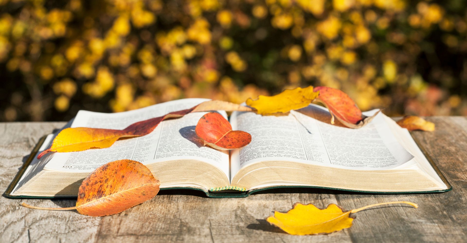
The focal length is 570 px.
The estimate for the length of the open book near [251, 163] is 30.5 cm.
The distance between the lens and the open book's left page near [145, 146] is 45.6 cm.
